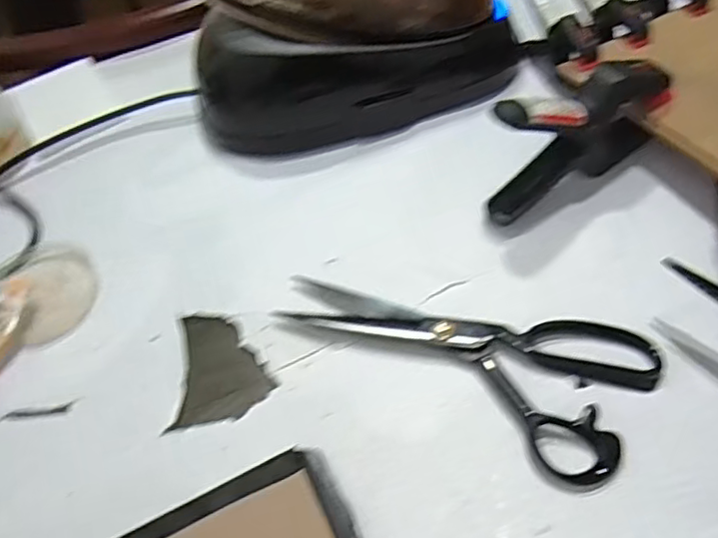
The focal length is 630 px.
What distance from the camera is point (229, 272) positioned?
481mm

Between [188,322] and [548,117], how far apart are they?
0.958 feet

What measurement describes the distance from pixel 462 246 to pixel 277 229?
14.7 cm

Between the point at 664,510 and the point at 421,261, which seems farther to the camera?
the point at 421,261

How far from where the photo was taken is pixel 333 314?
44.8cm

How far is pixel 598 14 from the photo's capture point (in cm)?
55.5

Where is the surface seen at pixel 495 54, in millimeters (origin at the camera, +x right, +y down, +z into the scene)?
(127, -200, 577)

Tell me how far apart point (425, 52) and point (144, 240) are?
28.6cm

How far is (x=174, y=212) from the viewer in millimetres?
528

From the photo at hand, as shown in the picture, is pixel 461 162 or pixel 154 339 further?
pixel 461 162

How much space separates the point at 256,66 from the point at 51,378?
0.301 metres

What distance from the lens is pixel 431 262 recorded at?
1.540 ft

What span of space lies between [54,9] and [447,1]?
1641 mm

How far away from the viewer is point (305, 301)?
0.457 metres

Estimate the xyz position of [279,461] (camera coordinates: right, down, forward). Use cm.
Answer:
(-4.9, 11.8, 38.7)

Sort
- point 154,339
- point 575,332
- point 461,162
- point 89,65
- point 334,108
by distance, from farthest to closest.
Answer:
1. point 89,65
2. point 334,108
3. point 461,162
4. point 154,339
5. point 575,332

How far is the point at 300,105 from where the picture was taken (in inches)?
22.36

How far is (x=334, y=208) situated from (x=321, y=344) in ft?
0.413

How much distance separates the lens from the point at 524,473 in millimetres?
362

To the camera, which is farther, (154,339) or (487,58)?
(487,58)

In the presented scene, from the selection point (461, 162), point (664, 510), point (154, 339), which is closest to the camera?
point (664, 510)

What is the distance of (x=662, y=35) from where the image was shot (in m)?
0.531

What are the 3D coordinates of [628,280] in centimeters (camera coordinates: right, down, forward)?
(19.2, 0.9, 43.7)
